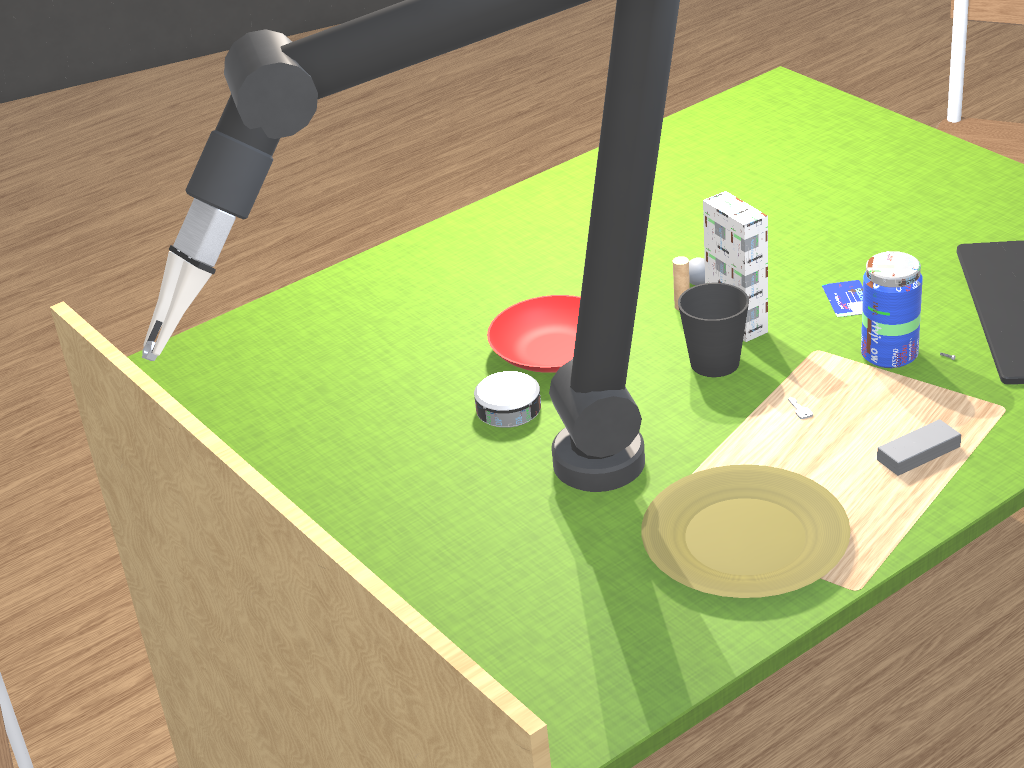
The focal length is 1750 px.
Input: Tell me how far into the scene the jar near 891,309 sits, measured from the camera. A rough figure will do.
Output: I'd estimate 2.2 m.
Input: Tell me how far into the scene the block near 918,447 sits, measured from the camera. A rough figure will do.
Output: I'd estimate 2.1 m.
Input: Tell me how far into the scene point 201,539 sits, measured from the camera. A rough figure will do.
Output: I'd estimate 2.2 m.
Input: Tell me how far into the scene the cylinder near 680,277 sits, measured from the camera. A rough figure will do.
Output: I'd estimate 2.4 m.
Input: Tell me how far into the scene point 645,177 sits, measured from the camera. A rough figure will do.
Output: I'd estimate 1.9 m.
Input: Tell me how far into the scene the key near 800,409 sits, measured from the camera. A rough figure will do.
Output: I'd estimate 2.2 m.
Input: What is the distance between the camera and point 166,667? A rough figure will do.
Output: 2.7 m or so.
